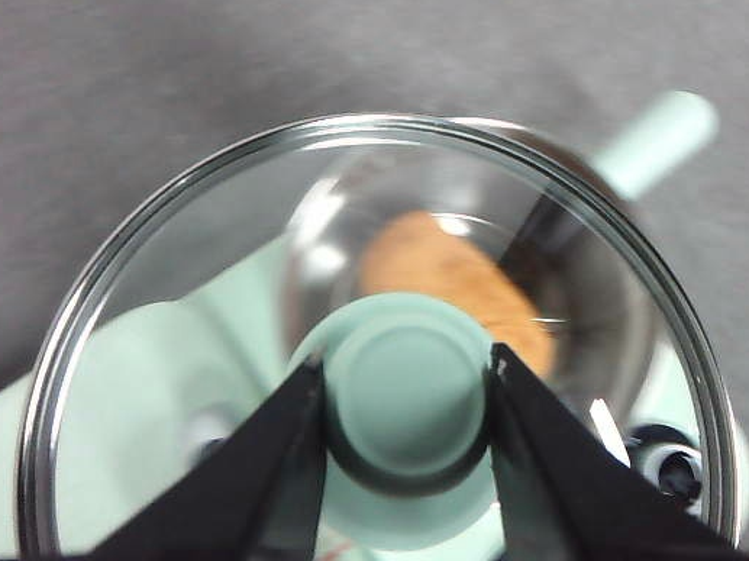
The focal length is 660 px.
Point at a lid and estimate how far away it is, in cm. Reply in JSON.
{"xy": [373, 241], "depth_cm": 25.6}
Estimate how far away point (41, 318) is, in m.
0.377
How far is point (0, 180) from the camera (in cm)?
40.3
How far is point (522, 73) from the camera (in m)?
0.466
